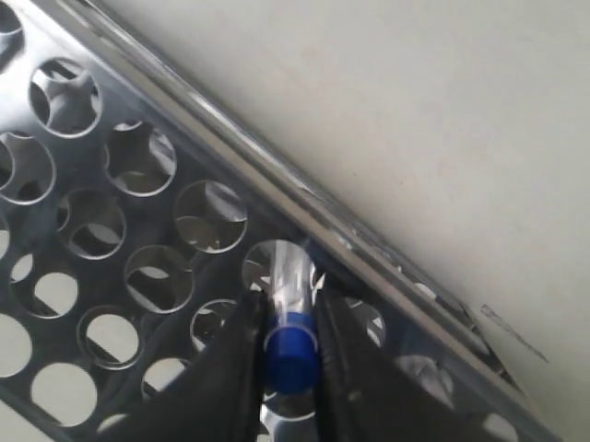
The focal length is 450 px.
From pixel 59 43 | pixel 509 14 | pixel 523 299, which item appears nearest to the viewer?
pixel 59 43

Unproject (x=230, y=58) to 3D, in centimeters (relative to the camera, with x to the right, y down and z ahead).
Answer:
(-2.9, -6.5, 20.7)

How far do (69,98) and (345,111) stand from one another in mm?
117

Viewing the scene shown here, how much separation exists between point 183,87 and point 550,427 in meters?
0.181

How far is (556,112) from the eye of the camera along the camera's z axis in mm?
200

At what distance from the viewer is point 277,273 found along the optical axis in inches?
4.87

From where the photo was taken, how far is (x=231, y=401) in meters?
0.069

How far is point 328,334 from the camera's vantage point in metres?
0.093

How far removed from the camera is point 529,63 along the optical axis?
0.648ft

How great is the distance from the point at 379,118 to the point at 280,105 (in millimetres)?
45

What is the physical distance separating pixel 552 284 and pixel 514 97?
8.9 cm

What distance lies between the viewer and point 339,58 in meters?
0.203

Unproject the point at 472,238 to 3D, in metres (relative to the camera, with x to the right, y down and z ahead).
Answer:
(0.083, 0.018, 0.213)

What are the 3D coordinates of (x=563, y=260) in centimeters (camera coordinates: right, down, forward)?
(12.4, 2.7, 21.1)

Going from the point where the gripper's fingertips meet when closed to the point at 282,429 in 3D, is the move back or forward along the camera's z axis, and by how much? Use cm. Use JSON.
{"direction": "forward", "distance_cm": 2.2}

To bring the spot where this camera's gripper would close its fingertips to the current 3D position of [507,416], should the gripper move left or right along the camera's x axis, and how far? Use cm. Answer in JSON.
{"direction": "right", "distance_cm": 6.3}

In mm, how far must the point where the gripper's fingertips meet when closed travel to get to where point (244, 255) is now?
24

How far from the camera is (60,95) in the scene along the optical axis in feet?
0.426

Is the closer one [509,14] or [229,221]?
[229,221]

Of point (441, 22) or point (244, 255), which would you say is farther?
point (441, 22)

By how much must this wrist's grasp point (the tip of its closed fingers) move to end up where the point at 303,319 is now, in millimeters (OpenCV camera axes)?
(3, -5, -17)

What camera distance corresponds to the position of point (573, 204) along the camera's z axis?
0.207 m

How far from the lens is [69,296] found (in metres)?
0.143

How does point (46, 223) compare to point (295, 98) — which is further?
point (295, 98)

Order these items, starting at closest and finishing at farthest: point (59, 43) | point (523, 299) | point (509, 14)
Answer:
point (59, 43)
point (509, 14)
point (523, 299)

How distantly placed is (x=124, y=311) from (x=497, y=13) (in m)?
0.187

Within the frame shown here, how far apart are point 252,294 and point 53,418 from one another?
89 millimetres
